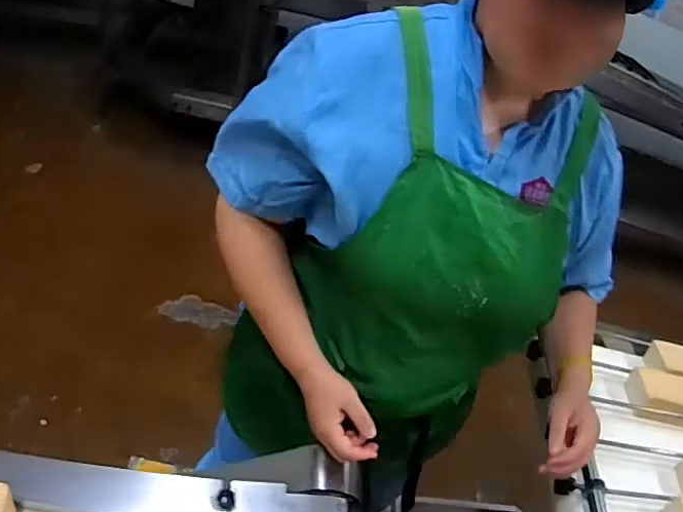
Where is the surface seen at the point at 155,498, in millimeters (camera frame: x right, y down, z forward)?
(-223, 301, 714)

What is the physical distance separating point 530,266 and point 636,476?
0.47 m

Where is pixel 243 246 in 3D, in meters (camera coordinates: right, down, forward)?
(-0.120, -0.012, 0.768)

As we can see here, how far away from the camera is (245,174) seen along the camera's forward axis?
2.472 ft

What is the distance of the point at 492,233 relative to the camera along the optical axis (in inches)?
27.76

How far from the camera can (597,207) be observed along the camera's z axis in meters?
0.77

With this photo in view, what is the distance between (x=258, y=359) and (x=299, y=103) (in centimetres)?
41.0

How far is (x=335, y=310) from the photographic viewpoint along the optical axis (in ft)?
2.59

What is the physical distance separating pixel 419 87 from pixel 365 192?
13.1 centimetres

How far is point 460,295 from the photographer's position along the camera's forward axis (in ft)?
2.35

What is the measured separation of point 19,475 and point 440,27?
759mm

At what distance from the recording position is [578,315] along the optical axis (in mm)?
861

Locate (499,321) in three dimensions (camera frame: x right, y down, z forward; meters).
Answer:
(0.195, 0.078, 0.752)

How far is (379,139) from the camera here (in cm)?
65.9

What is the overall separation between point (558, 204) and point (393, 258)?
220 mm

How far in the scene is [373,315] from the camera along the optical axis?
2.459 feet

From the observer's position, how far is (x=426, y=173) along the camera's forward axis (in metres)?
0.68

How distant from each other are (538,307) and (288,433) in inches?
15.73
